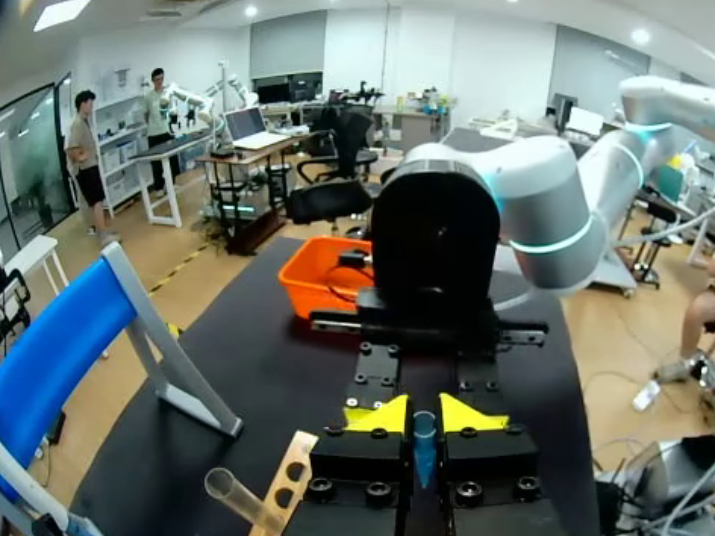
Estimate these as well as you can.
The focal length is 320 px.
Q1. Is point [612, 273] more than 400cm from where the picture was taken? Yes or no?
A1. no

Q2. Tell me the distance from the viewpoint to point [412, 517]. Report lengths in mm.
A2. around 277mm

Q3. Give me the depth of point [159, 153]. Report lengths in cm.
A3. around 236cm

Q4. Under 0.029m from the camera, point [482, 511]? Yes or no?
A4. no

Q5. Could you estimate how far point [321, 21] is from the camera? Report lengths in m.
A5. around 4.32m

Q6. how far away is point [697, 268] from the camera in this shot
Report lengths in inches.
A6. around 78in

